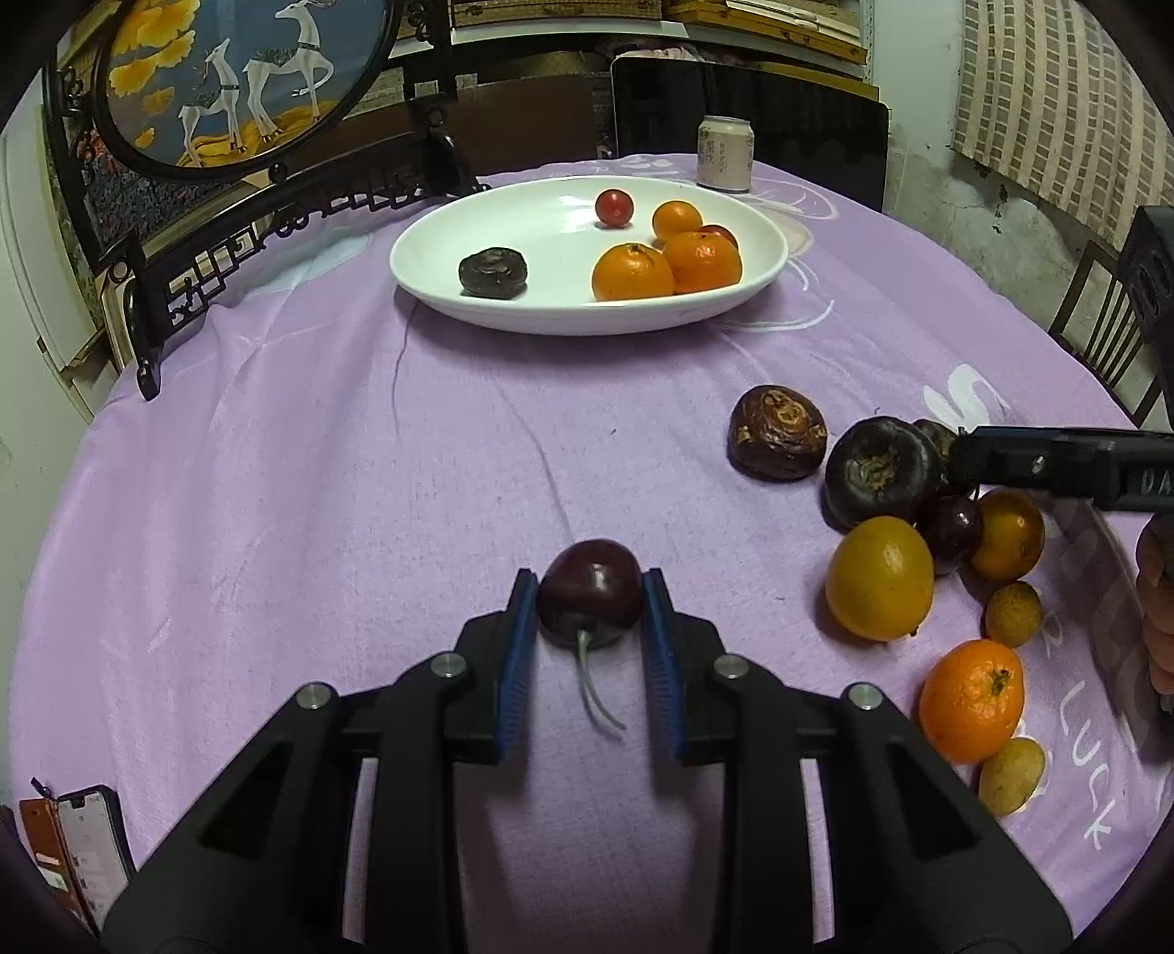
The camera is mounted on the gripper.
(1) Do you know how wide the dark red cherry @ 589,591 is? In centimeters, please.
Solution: 3 cm
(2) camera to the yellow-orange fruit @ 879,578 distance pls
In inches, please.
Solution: 4 in
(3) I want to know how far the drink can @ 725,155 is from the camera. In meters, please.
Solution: 0.39 m
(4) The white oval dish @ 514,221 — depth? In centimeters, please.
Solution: 33 cm
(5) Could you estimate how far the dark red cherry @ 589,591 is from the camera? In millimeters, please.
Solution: 105 mm
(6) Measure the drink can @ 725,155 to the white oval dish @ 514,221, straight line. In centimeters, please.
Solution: 26 cm
